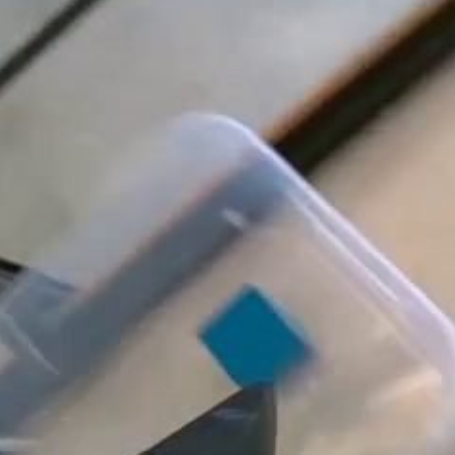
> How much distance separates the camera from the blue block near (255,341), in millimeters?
Around 244 millimeters.
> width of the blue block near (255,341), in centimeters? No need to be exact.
It's about 4 centimeters across.
